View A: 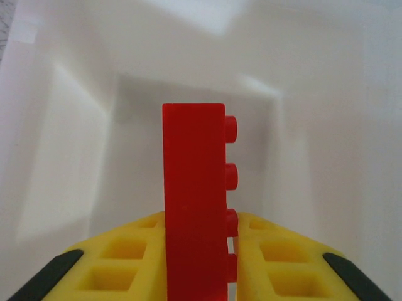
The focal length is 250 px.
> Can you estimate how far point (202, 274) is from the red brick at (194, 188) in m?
0.027
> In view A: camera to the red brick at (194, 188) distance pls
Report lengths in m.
0.077
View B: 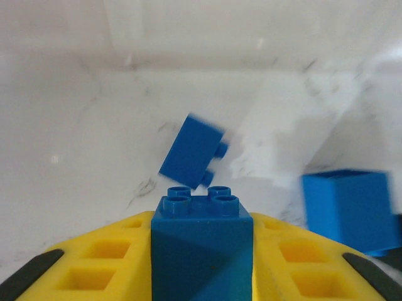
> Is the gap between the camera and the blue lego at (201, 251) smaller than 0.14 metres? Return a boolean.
True
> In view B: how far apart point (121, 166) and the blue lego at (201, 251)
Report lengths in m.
0.083
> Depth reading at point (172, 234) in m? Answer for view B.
0.076
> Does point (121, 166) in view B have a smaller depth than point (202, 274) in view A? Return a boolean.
False
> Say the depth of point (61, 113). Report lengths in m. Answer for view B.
0.140
